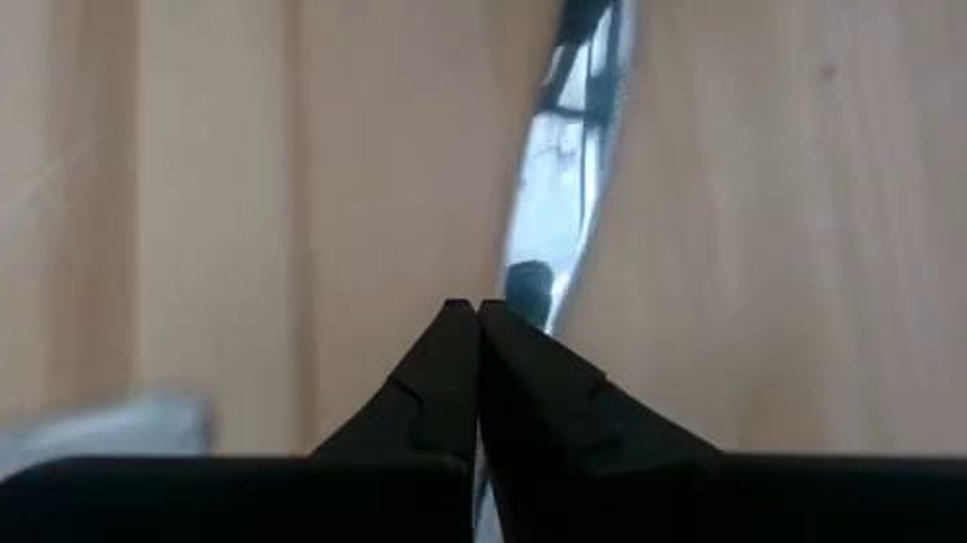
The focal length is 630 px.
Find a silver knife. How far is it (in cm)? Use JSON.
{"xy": [574, 128], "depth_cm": 14.6}
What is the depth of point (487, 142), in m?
0.149
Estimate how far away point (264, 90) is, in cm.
15.9
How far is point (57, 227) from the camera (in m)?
0.161
